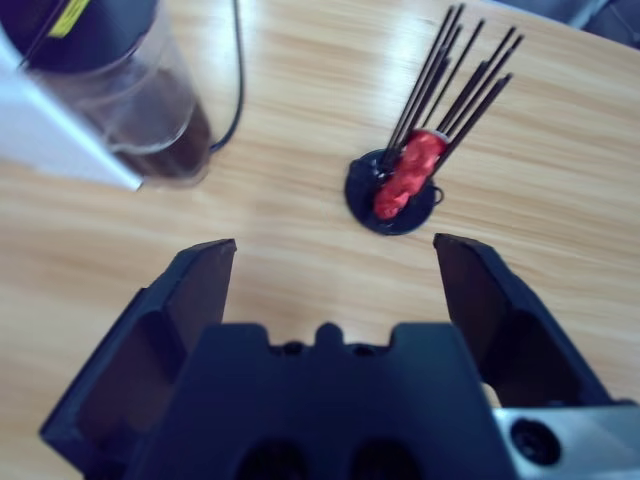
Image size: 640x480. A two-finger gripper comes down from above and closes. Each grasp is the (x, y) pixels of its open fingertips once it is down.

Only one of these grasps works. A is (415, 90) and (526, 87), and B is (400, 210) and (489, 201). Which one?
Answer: A

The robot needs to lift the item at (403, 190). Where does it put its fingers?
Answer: [[413, 70], [493, 118]]

